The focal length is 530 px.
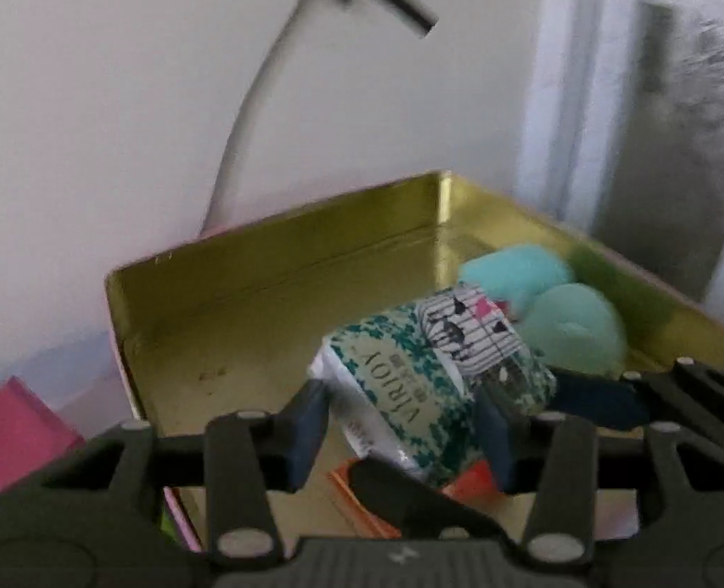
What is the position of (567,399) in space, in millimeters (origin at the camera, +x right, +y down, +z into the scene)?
(73, 39, 176)

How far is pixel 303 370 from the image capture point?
1.133 feet

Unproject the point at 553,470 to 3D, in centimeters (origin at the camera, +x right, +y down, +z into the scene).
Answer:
(3.1, 3.0, 7.9)

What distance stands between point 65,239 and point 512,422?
348 millimetres

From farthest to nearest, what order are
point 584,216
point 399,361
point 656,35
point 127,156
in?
point 584,216, point 656,35, point 127,156, point 399,361

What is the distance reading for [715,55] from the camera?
37.5cm

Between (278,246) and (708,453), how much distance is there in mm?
355

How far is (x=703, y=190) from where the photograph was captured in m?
0.444

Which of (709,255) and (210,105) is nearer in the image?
(210,105)

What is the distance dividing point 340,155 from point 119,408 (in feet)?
0.896

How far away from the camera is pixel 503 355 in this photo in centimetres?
16.0

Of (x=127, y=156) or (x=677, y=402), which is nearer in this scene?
(x=677, y=402)

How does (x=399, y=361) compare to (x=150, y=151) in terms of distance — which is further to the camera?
(x=150, y=151)

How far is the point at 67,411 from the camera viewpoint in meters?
0.313

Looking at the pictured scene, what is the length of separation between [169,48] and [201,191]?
11.4cm

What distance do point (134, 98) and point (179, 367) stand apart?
0.188 metres

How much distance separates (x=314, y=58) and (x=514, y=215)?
20.0cm

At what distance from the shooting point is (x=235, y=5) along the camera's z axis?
322mm

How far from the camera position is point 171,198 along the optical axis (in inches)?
14.79

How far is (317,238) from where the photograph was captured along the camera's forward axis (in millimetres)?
417

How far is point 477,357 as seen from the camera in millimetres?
156

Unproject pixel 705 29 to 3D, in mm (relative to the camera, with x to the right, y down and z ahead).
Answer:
(323, -251, 372)

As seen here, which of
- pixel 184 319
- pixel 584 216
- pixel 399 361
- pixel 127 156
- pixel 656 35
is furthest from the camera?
pixel 584 216
